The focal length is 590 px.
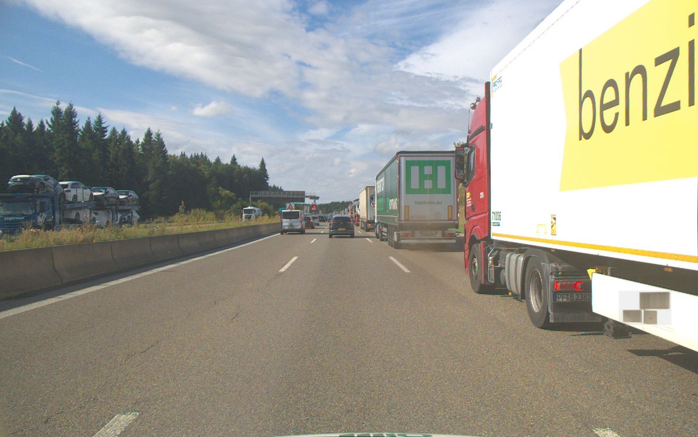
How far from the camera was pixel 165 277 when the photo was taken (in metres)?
14.8

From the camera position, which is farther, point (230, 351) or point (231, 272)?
point (231, 272)

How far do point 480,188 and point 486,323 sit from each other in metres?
3.84

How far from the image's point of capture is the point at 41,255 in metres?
13.0

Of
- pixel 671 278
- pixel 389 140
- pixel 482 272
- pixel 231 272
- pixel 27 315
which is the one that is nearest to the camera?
pixel 671 278

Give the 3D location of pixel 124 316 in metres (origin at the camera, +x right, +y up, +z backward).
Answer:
(-3.49, -1.46, -8.88)

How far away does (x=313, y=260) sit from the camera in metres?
20.1

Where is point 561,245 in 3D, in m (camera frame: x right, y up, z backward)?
(2.57, -0.36, -7.29)

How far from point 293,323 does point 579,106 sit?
184 inches

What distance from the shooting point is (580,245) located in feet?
22.4

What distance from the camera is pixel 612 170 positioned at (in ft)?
19.4

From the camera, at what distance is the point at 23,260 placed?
12.2m

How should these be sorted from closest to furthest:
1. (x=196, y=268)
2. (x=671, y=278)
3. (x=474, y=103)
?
(x=671, y=278)
(x=474, y=103)
(x=196, y=268)

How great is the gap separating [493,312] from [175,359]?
5237mm

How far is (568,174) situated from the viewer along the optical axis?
7.08 metres

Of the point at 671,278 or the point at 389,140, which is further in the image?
the point at 389,140

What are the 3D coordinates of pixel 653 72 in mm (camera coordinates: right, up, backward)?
(2546, 1157, -5005)

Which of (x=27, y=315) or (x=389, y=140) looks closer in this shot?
(x=27, y=315)

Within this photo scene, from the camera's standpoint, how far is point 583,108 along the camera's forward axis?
21.7 feet

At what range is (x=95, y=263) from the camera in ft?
51.4

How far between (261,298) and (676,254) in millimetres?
7827

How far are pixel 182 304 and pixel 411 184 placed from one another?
50.3 ft

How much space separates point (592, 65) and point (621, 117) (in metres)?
0.87
